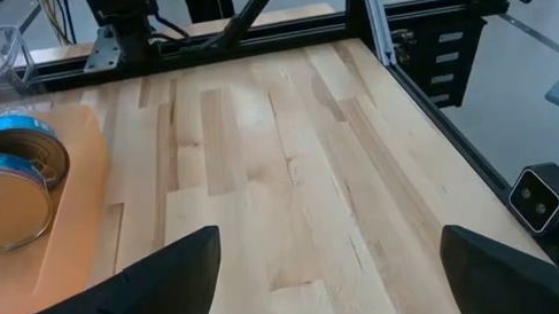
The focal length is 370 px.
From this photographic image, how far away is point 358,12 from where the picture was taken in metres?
0.606

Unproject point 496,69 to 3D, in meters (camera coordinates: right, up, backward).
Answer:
(1.270, 0.514, -2.120)

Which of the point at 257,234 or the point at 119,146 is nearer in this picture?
the point at 257,234

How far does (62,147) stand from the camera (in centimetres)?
40.5

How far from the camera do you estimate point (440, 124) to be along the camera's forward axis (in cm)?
43.8

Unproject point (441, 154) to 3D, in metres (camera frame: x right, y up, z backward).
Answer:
(0.178, 0.003, -0.399)

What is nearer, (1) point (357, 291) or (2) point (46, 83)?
(1) point (357, 291)

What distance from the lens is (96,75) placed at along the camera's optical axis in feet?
1.941

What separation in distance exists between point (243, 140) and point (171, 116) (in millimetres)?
121

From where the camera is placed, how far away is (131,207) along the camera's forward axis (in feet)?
1.274

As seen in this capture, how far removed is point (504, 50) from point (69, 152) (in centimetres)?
255.5

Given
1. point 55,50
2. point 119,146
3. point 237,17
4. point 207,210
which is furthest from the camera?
point 55,50

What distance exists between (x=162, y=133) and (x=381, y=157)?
0.898 feet

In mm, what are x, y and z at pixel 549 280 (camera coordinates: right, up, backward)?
(53, -24, -68)

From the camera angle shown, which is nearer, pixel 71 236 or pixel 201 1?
pixel 71 236

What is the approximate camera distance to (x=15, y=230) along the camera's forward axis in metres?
0.356

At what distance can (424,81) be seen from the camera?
70.8 cm

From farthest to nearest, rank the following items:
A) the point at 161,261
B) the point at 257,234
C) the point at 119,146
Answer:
1. the point at 119,146
2. the point at 257,234
3. the point at 161,261

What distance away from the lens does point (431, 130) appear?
0.432 metres

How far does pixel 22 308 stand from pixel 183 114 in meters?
0.285

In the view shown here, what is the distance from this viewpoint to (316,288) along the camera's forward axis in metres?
0.296

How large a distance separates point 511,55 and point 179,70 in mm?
2303

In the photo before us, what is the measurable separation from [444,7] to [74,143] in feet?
2.036
